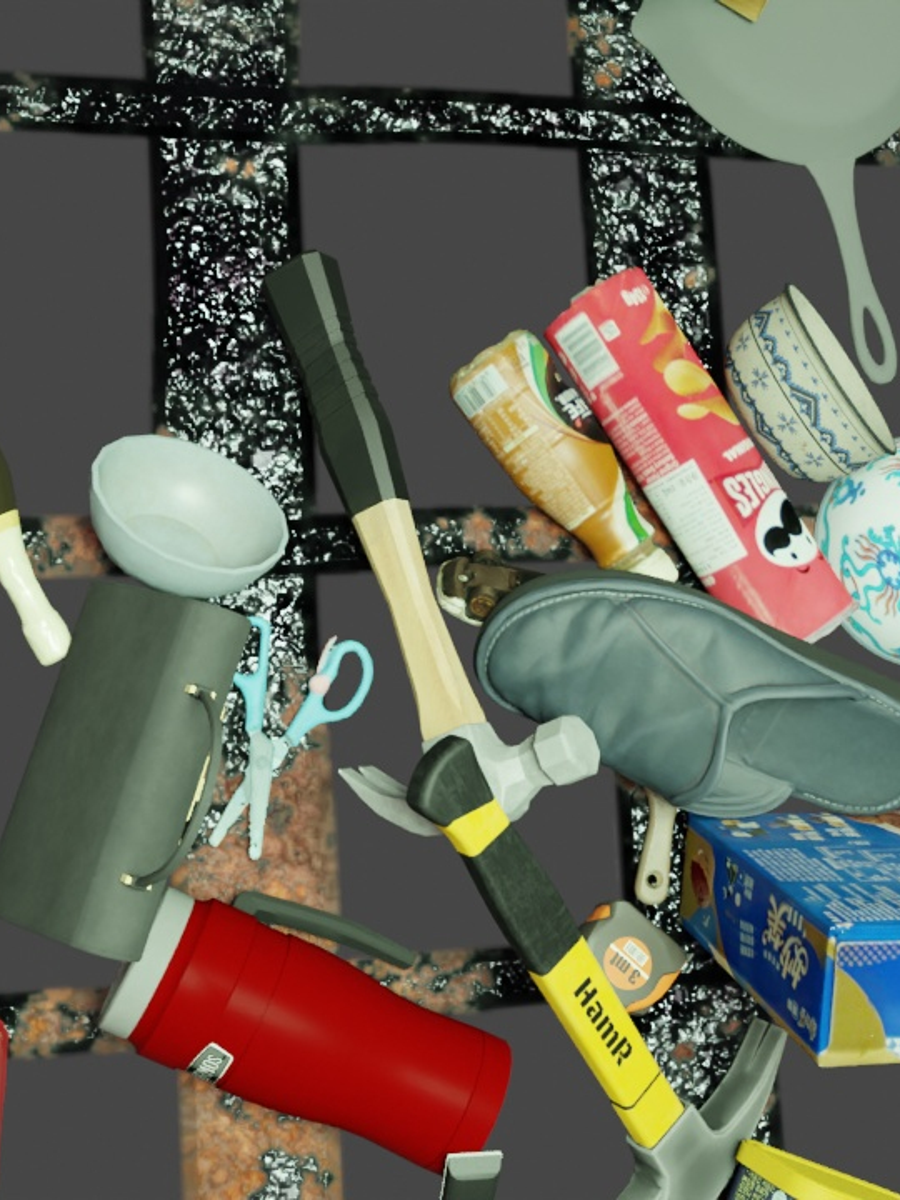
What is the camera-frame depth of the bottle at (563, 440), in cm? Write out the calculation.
Edge pixels: (509, 332), (678, 581)
Real span across the line of sight ≈ 17.0 cm
Span in the image = √((678 − 509)² + (581 − 332)²) = 301 px
Focal length ≈ 1530 px
Distance = focal length × real span ÷ span in the image = 1530 × 17.0 ÷ 301 = 86.4 cm
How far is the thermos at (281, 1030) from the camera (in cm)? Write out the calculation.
Edge pixels: (130, 965), (495, 1127)
Real span across the line of sight ≈ 20.8 cm
Span in the image = √((495 − 130)² + (1127 − 965)²) = 399 px
Distance = focal length × real span ÷ span in the image = 1530 × 20.8 ÷ 399 = 79.8 cm
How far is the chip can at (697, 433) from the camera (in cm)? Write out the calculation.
Edge pixels: (588, 288), (811, 642)
Real span across the line of sight ≈ 24.0 cm
Span in the image = √((811 − 588)² + (642 − 288)²) = 418 px
Distance = focal length × real span ÷ span in the image = 1530 × 24.0 ÷ 418 = 87.8 cm
